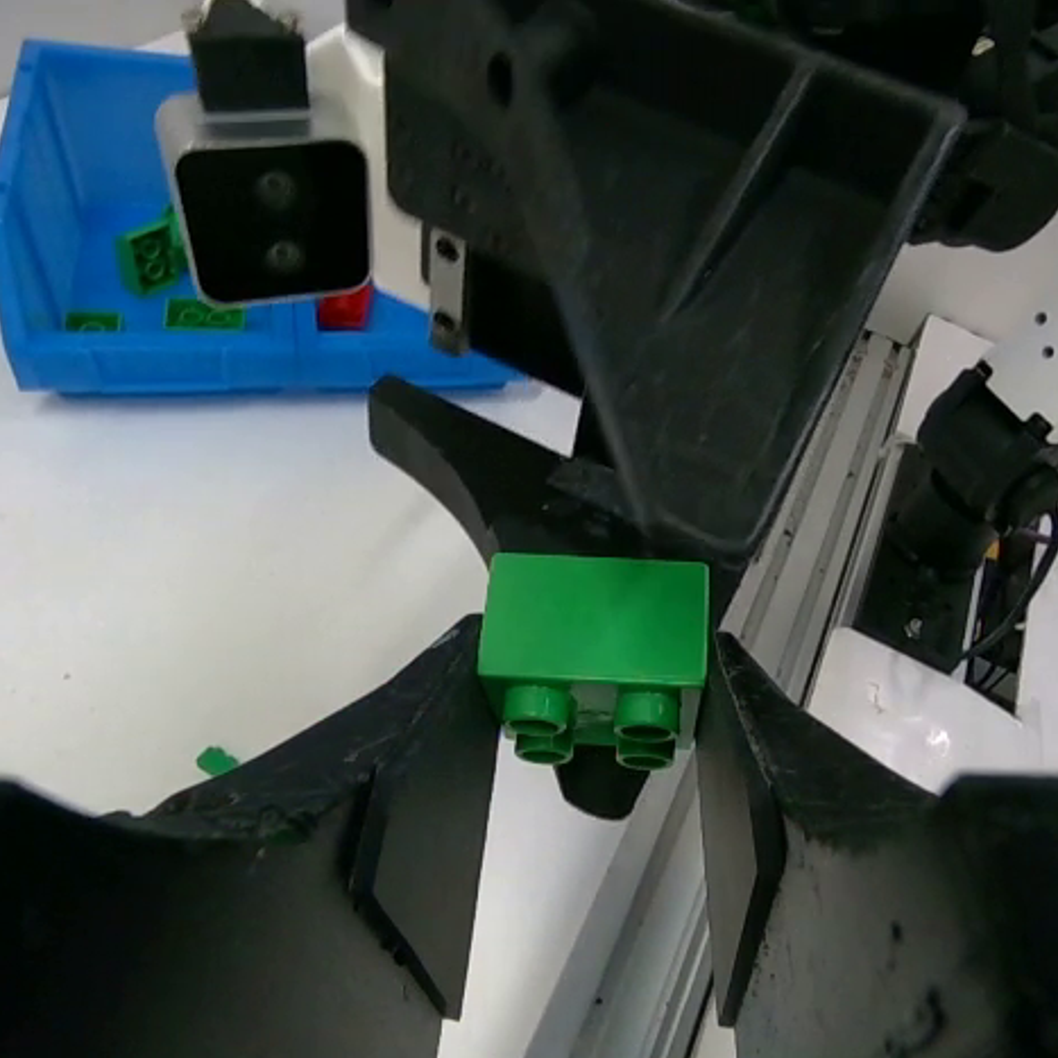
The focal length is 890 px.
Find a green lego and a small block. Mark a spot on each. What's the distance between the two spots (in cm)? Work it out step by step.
Green lego: at (594, 642), depth ≈ 12.5 cm
Small block: at (80, 322), depth ≈ 54.2 cm
Gap across the image ≈ 36.7 cm
Depth gap = 54.2 - 12.5 = 41.7 cm
Straight-line distance = √(gap across the image² + depth gap²) = √(36.7² + 41.7²) = 55.5 cm
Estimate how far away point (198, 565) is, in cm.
48.6
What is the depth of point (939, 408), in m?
0.541
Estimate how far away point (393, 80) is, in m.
0.167
